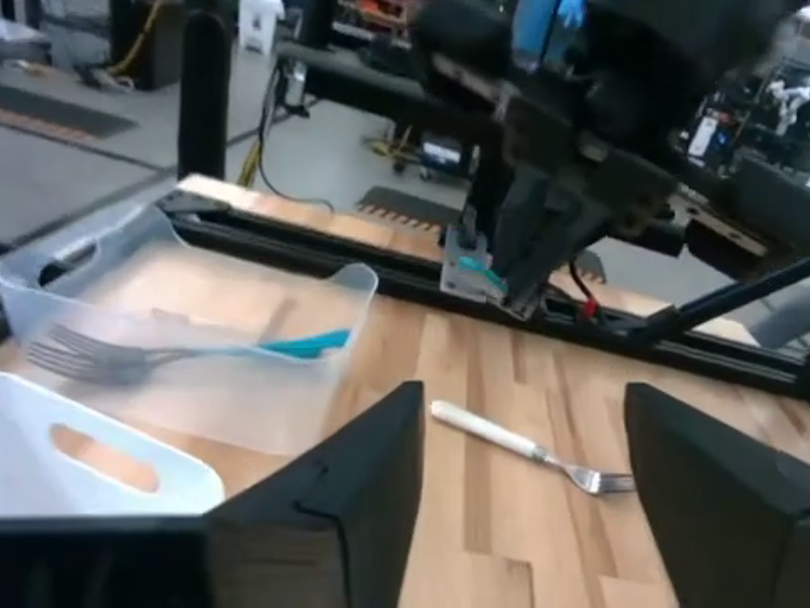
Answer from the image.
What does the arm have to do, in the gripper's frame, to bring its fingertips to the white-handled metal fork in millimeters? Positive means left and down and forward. -77, 200, 236
